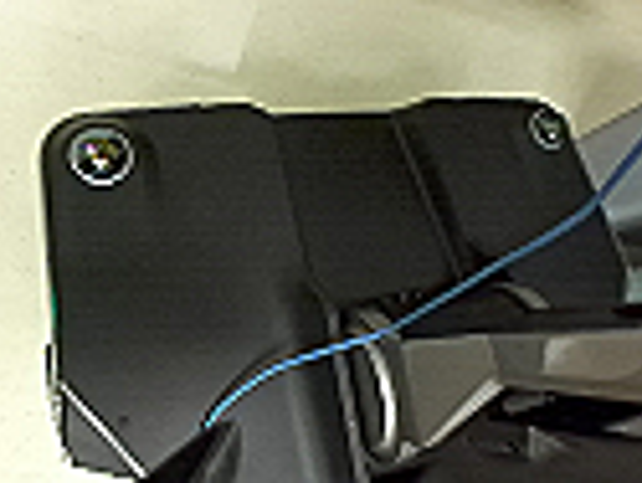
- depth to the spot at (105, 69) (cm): 72
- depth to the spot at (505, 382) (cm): 28
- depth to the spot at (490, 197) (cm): 56
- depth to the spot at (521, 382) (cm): 27
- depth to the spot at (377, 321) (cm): 37
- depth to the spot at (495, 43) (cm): 102
